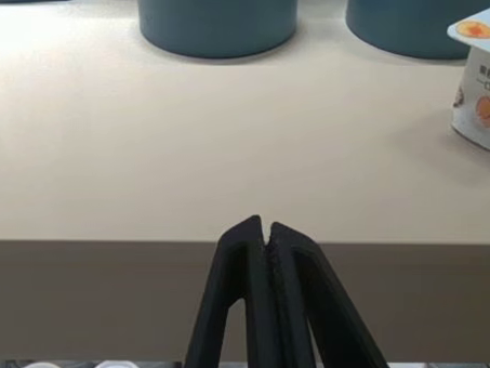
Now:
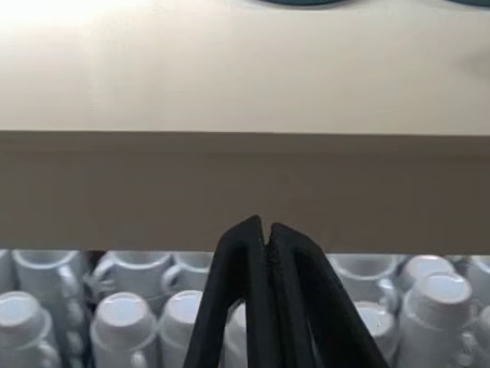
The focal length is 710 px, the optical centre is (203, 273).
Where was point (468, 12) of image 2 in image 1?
[410, 67]
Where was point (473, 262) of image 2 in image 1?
hidden
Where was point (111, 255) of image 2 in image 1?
hidden
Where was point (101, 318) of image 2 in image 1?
out of view
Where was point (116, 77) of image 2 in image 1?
out of view
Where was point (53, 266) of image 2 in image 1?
out of view
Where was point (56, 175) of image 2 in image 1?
out of view
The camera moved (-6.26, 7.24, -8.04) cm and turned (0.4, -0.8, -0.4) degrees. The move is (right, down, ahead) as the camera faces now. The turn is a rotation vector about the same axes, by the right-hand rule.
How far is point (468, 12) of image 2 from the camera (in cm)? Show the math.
In image 1: (410, 67)
Lens distortion: small
With the camera's turn undone = (410, 67) rotated by (-0.4, 0.8, 0.4) degrees = (422, 73)
Disparity in y = 73 - 12 = 61 px
Pixels from centre = 73 - 273 = -200 px
Depth = (focal length * move down - pixels from centre * move ahead) / disparity = (710 * 7.24 - (-200) * (-8.04)) / 61 = (5140.4 - 1608) / 61 = 3532.4 / 61 = 57.9 cm
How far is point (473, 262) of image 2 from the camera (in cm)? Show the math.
In image 1: hidden, so can't triangulate
Depth by eye ≈ 80.2 cm
